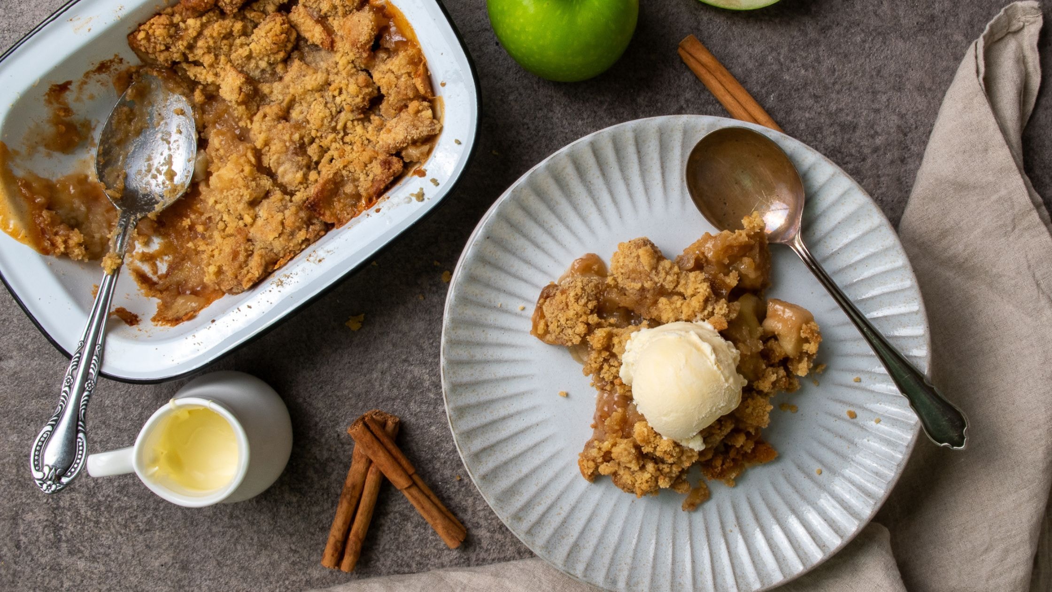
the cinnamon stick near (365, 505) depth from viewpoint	43 cm.
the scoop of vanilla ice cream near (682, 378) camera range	35 cm.
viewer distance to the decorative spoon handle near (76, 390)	38 cm.
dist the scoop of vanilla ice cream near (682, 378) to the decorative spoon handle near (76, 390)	27 cm.
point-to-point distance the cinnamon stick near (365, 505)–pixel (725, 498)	18 cm.
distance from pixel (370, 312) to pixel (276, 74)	13 cm.
